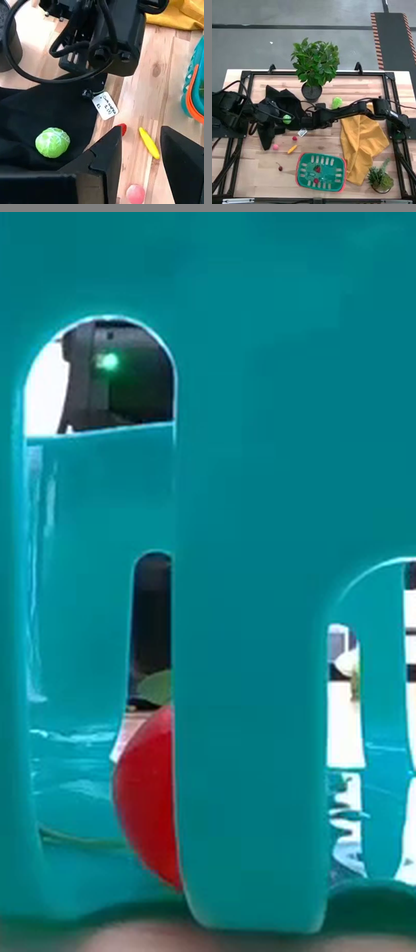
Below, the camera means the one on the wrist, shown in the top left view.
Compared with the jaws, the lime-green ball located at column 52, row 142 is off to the left.
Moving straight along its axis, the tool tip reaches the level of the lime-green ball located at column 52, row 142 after 15.4 cm.
